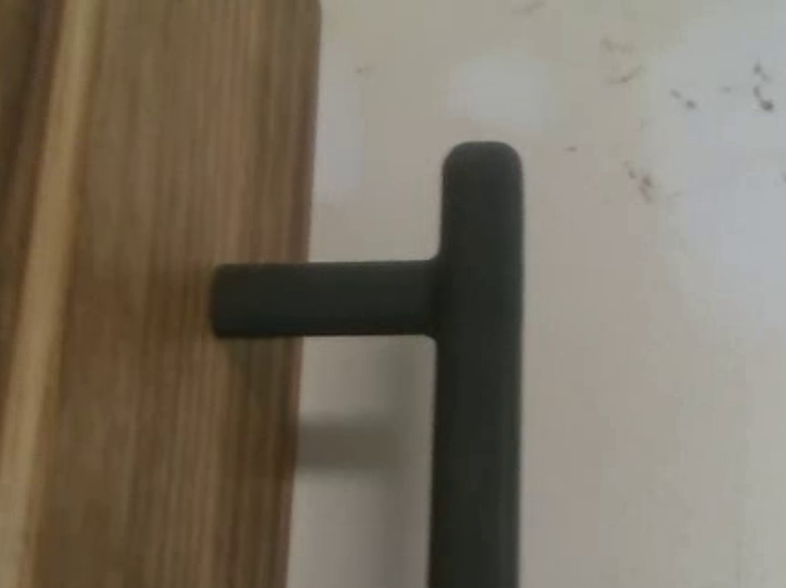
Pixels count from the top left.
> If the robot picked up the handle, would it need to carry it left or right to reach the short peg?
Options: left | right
left
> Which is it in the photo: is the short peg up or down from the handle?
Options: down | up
up
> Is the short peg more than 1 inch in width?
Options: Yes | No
No
